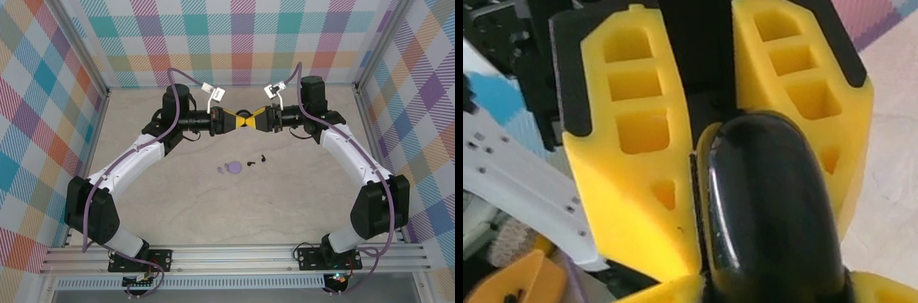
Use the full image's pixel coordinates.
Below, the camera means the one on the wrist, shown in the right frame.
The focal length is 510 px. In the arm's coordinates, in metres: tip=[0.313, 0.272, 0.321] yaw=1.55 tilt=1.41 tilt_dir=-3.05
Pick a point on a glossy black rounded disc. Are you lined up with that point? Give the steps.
Glossy black rounded disc: at (770, 239)
Where the gripper would land if lowered vertically: (775, 300)
Error right in the image ≈ 0.013 m
Error up in the image ≈ -0.005 m (measured in the arm's xy plane; from this camera angle, the point appears above the landing spot)
Image right, in the arm's axes = (cos(yaw), sin(yaw)) = (cos(1.55), sin(1.55)) = (0.021, 1.000)
Image up, in the arm's axes = (-sin(yaw), cos(yaw)) = (-1.000, 0.021)
Move = error right * image right + error up * image up = 0.013 * (0.021, 1.000) + (-0.005) * (-1.000, 0.021) = (0.005, 0.013) m
New position = tip + move = (0.313, 0.272) + (0.005, 0.013) = (0.318, 0.285) m
Distance to move = sqrt(0.005^2 + 0.013^2) = 0.014 m
Lined up (within 0.02 m)? 0.014 < 0.02, so yes
